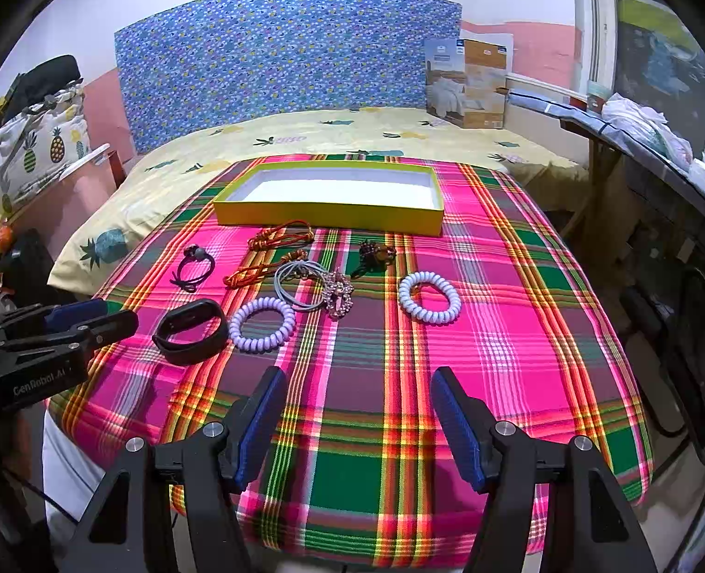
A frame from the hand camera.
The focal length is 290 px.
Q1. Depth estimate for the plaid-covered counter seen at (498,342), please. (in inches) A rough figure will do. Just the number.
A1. 8

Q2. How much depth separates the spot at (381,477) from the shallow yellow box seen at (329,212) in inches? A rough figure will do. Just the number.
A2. 7

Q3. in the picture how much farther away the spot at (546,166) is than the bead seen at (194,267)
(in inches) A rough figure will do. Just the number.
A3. 21

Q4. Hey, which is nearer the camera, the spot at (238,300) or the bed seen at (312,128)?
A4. spot at (238,300)

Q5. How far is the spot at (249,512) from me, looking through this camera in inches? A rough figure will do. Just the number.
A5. 4

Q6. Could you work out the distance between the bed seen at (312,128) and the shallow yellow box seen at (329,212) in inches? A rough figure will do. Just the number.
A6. 40

